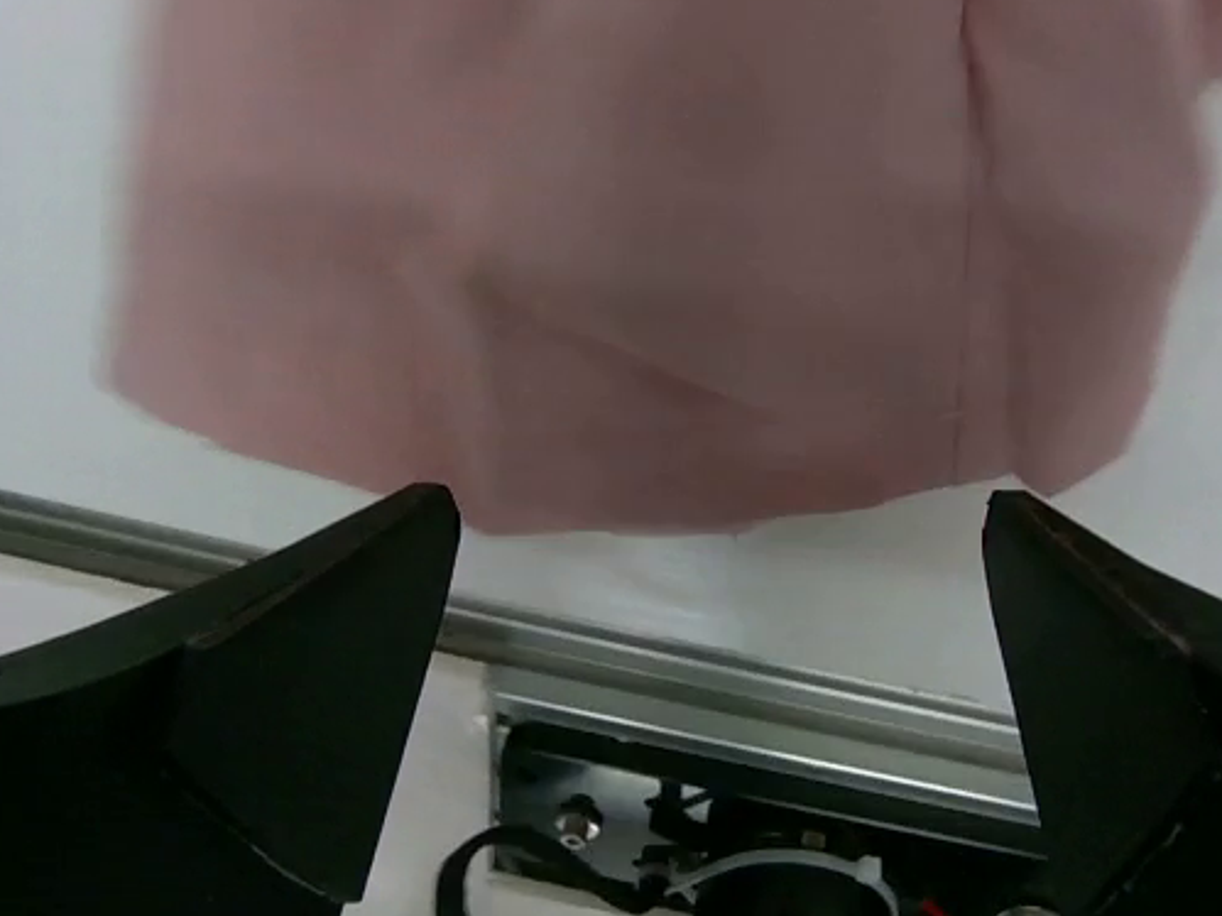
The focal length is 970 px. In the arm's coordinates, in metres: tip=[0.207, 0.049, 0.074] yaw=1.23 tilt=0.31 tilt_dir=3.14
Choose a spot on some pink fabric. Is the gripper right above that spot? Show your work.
Pink fabric: pixel (628, 165)
Spot straight below the gripper: (751, 337)
Gap right in the image ≈ -0.022 m
Gap up in the image ≈ 0.036 m
Image right, in the arm's axes = (cos(yaw), sin(yaw)) = (cos(1.23), sin(1.23)) = (0.334, 0.942)
Image up, in the arm's axes = (-sin(yaw), cos(yaw)) = (-0.942, 0.334)
Move = gap right × image right + gap up × image up = -0.022 × (0.334, 0.942) + 0.036 × (-0.942, 0.334) = (-0.041, -0.009) m
Goal = tip + move = (0.207, 0.049) + (-0.041, -0.009) = (0.166, 0.040) m
Length of the move = √((-0.041)² + (-0.009)²) = 0.042 m
Lined up (within 0.02 m)? 0.042 ≥ 0.02, so no
